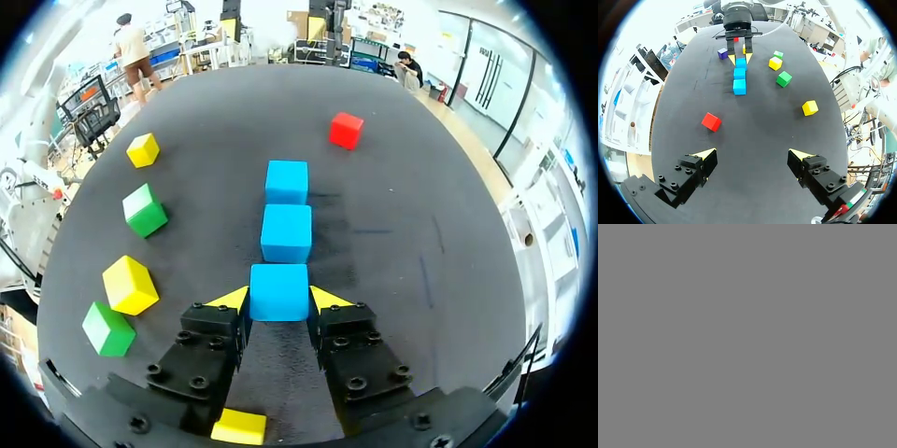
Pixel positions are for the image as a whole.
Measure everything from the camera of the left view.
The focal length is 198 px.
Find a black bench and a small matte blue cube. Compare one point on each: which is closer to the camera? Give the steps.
Black bench: at (421, 234), depth ≈ 14.9 cm
Small matte blue cube: at (278, 285), depth ≈ 9.5 cm
Compare the depths: 9.5 < 14.9
Closer: small matte blue cube
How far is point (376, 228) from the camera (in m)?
0.153
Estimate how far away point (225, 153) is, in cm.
20.4
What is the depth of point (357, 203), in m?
0.166
